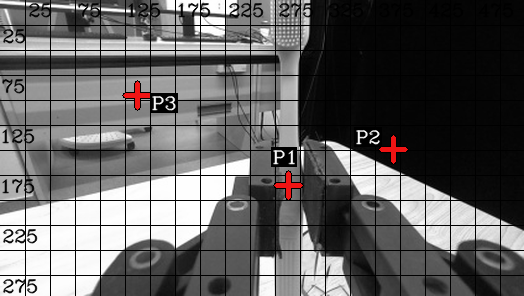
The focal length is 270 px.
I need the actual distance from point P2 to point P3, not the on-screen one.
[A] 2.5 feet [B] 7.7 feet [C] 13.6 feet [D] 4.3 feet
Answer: D
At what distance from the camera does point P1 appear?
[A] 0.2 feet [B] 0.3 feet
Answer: B
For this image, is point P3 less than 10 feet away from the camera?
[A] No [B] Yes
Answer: B
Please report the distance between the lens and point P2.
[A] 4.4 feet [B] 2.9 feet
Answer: A
